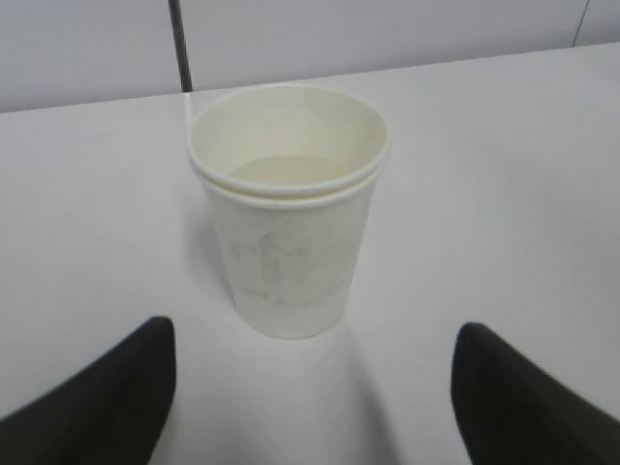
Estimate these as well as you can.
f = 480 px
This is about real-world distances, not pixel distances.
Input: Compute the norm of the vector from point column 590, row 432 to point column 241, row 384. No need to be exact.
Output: 13 centimetres
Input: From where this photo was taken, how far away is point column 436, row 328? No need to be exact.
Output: 20 centimetres
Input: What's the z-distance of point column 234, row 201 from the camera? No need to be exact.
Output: 14 centimetres
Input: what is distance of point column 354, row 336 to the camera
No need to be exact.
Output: 20 centimetres
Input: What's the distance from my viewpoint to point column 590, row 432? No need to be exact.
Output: 7 centimetres
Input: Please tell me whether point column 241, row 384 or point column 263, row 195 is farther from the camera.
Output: point column 241, row 384
